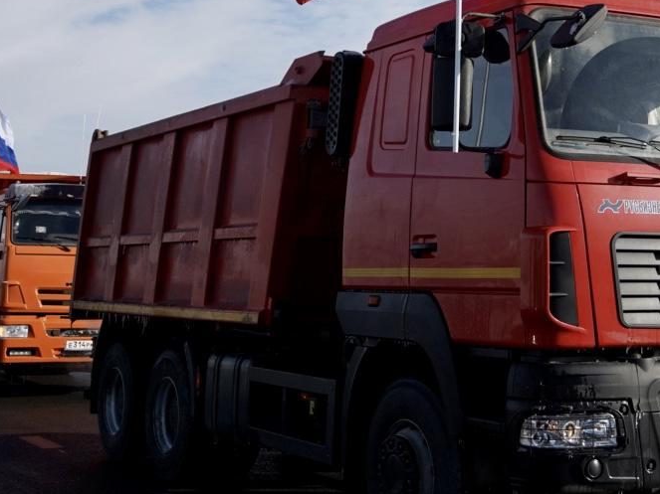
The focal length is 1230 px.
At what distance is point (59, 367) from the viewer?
14.9m

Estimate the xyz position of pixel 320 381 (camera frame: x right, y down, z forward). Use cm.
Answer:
(-5, 75, 702)

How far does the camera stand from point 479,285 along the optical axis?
5677 mm

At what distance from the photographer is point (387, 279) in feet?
21.1

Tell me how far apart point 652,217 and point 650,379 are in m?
0.72

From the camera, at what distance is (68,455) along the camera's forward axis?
1051 centimetres

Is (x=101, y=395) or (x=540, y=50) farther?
(x=101, y=395)

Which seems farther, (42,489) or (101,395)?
(101,395)

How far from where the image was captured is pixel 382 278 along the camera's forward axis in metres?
6.49

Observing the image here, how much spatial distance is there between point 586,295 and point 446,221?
3.00 feet

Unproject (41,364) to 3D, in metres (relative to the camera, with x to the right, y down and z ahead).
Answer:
(-3.34, 1.35, 14.65)

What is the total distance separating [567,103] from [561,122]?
12 cm

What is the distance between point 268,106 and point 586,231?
3.20 meters

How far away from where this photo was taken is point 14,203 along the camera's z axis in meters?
14.8

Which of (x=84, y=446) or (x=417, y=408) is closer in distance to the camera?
(x=417, y=408)

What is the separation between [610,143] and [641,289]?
693 mm

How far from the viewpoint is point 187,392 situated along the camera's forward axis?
357 inches

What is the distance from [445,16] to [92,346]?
9.61m

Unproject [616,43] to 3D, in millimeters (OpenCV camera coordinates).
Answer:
(1403, -996, 5868)

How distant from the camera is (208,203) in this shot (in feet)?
29.1

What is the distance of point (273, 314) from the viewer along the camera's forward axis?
779 centimetres

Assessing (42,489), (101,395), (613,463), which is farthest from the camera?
(101,395)

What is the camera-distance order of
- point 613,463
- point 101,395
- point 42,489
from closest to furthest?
point 613,463 < point 42,489 < point 101,395
